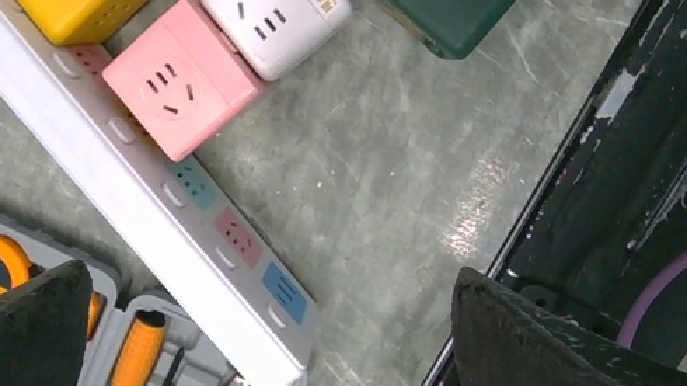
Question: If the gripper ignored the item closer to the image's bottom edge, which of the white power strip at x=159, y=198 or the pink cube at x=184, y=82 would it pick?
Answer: the pink cube

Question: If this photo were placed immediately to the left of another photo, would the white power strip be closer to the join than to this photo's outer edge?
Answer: no

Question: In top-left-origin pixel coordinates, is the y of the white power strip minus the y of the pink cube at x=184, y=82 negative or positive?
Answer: positive

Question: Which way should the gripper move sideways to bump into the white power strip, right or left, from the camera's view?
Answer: left

